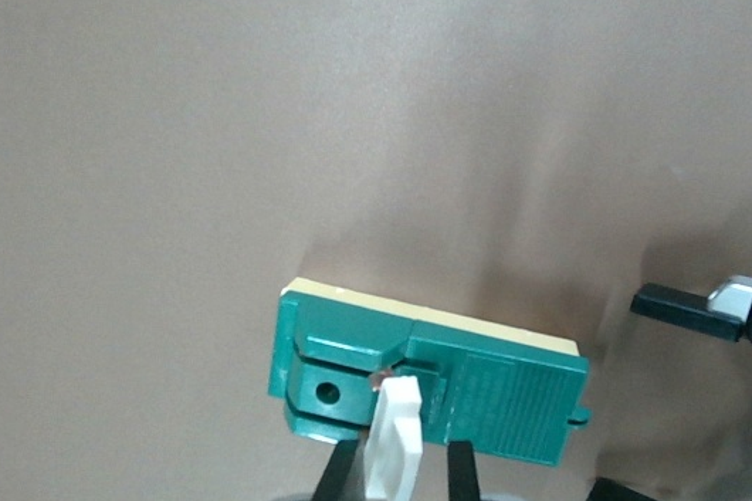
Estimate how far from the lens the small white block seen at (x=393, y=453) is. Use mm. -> roughly 158mm
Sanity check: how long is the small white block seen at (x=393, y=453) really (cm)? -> roughly 4cm
